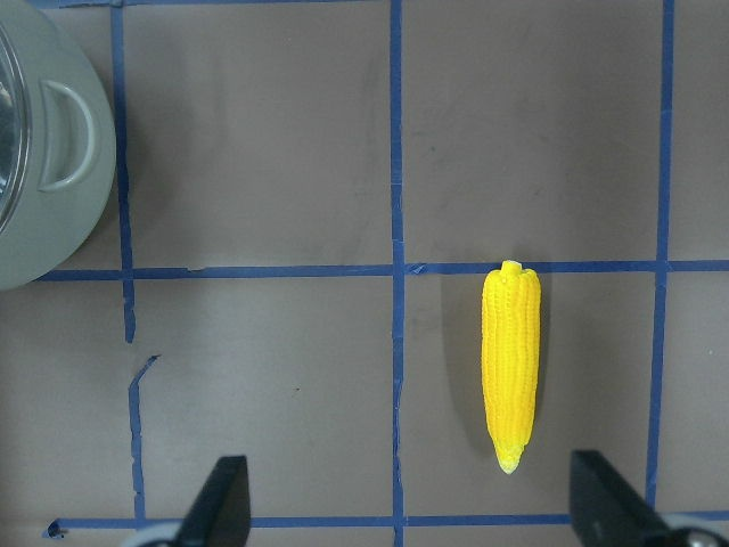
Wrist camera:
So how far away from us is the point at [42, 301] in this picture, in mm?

Roughly 480 millimetres from the viewpoint.

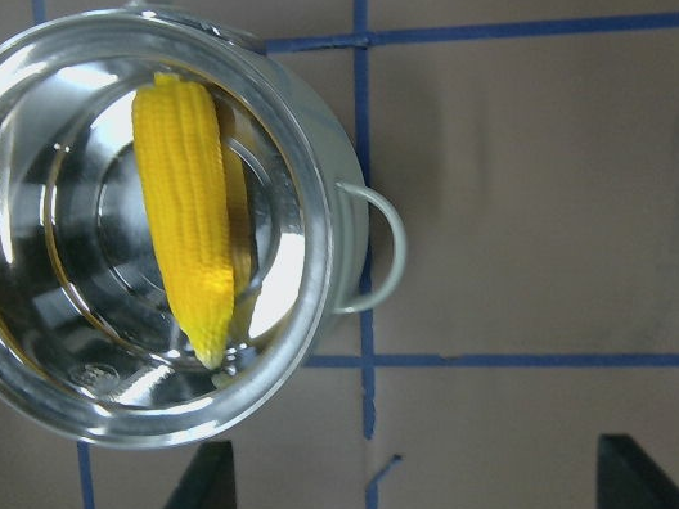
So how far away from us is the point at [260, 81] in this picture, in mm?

Roughly 302 millimetres from the viewpoint.

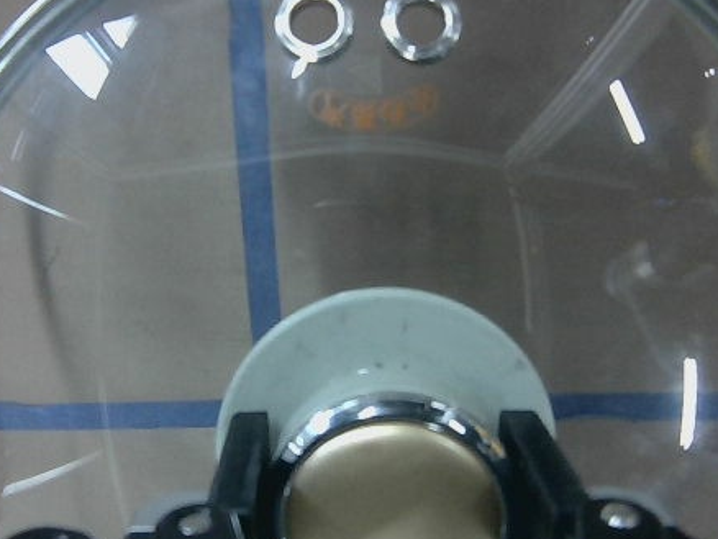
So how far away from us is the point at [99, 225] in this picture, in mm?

Roughly 238 millimetres from the viewpoint.

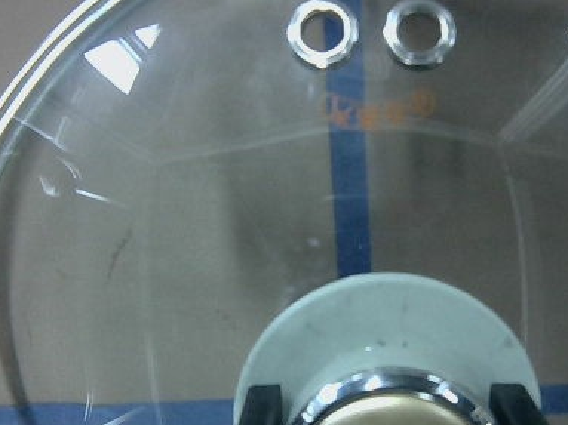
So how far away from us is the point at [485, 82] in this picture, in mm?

Roughly 193 millimetres from the viewpoint.

